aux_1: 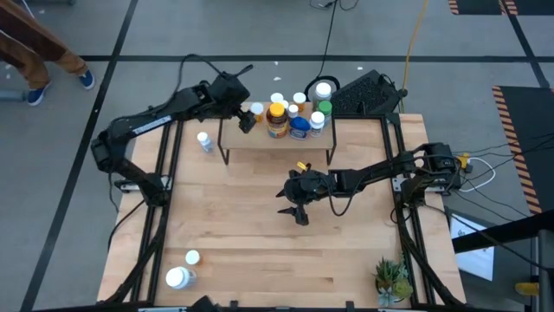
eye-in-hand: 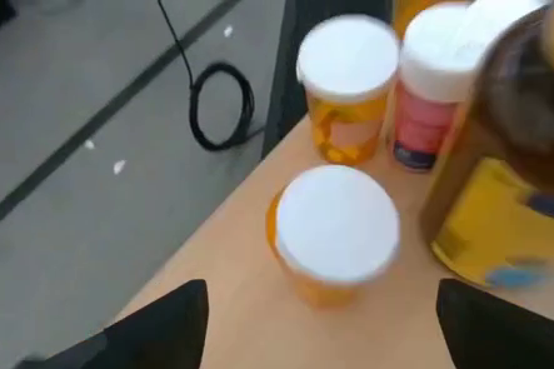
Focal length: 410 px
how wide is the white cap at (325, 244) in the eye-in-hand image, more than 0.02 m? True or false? True.
